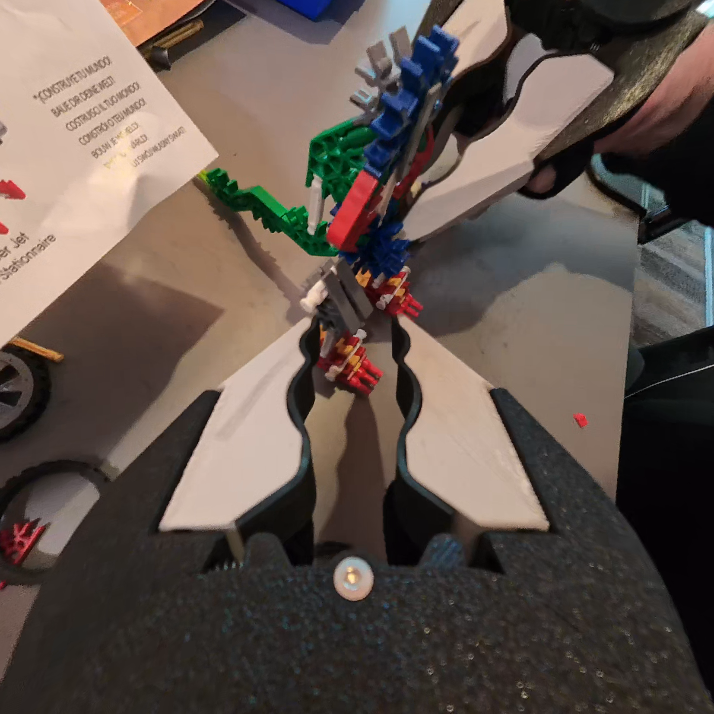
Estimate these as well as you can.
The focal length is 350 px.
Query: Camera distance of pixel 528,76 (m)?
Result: About 0.134 m.
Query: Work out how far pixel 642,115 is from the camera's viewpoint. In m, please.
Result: I'd say 0.170 m.
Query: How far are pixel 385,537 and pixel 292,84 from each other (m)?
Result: Straight line: 0.318 m.
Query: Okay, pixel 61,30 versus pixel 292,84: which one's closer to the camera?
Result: Looks like pixel 61,30.
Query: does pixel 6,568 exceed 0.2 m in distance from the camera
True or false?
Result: false
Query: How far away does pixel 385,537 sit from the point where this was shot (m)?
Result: Somewhere near 0.174 m.
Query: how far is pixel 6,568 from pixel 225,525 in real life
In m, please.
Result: Approximately 0.133 m.
